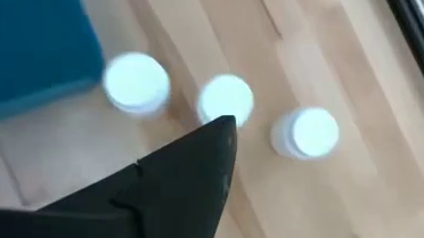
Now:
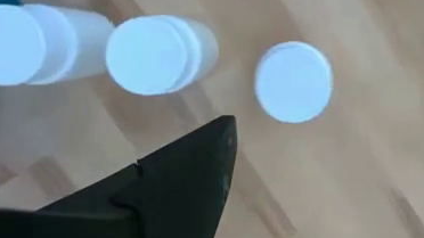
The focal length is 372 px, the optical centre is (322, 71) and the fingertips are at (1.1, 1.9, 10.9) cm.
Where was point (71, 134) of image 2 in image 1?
[111, 165]
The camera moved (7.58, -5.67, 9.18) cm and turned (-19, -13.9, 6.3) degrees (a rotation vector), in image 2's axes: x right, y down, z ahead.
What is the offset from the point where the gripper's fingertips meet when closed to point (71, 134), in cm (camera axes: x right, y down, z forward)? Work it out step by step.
Same point in image 1: (111, 165)
Lens distortion: small
Corrected for the turn = (111, 165) rotated by (19, 13.9, -6.3) degrees = (226, 52)
Disparity in x = 226 − 71 = 155 px
Pixels from centre = 226 − 322 = -96 px
Depth = (focal length × move right − pixels from centre × move ahead) ÷ disparity = (372 × 7.58 − (-96) × 9.18) ÷ 155 = (2819.76 − (-881.28)) ÷ 155 = 3701.04 ÷ 155 = 23.9 cm
Right of the camera ≈ -16.3 cm
Down from the camera ≈ 4.1 cm
From the fingertips = (right, down, depth) − fingertips = (-16.3, 4.1, 23.9) − (1.1, 1.9, 10.9) = (-17.4, 2.2, 13.0) cm
Is that point where the fingertips would close? no
